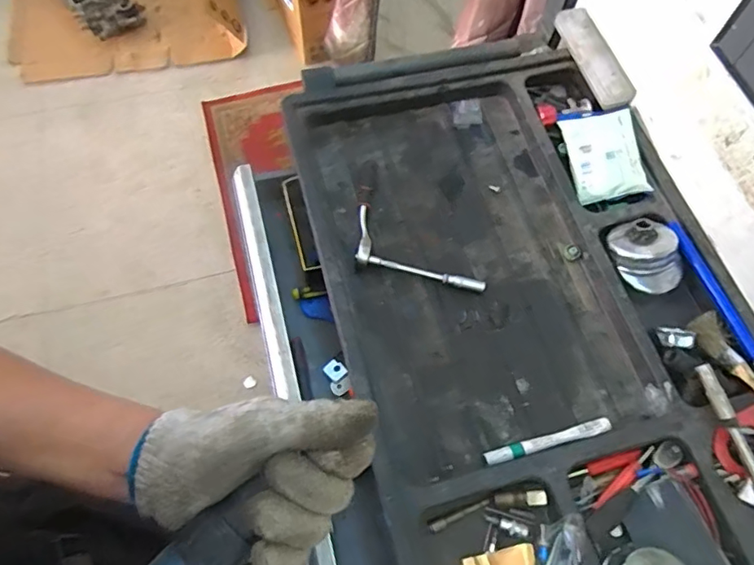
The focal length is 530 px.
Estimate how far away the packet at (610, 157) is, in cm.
70.1
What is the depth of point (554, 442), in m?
0.552
